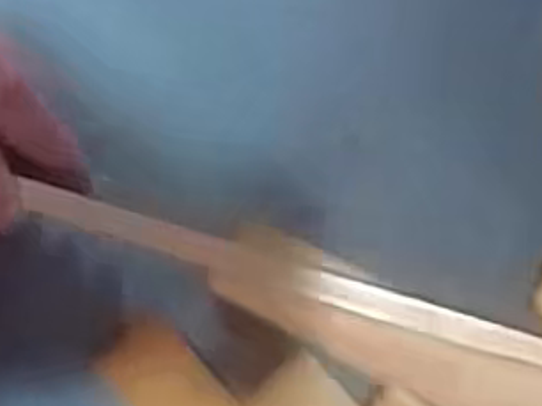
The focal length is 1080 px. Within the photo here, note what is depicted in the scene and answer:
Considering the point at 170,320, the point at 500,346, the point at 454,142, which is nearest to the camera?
the point at 500,346

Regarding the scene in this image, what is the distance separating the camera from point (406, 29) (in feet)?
2.35

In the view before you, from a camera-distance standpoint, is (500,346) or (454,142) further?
(454,142)

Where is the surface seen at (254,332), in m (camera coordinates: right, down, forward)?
(-0.010, 0.073, 0.613)

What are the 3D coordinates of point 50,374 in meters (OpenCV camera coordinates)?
(-0.126, 0.098, 0.608)

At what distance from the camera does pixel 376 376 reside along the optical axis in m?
0.60

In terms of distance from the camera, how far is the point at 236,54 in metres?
0.72

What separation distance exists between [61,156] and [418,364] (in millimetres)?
222

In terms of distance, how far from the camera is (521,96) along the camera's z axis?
0.69 metres

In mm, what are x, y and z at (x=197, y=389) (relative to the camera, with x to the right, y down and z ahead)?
(-41, 104, 600)

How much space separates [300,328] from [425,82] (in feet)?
0.63

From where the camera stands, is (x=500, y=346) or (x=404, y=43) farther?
(x=404, y=43)

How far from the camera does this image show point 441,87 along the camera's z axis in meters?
0.70

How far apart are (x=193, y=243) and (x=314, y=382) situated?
0.345 ft

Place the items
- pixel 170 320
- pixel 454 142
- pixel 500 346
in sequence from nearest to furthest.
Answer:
1. pixel 500 346
2. pixel 170 320
3. pixel 454 142

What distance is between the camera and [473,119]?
2.265ft

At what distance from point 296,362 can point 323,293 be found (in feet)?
0.23

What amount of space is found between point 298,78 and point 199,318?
181mm

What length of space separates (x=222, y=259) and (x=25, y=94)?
5.17 inches

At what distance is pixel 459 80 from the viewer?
701mm

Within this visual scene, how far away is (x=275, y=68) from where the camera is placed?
27.97 inches

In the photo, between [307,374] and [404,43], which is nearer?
[307,374]

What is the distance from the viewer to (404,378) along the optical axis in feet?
1.94
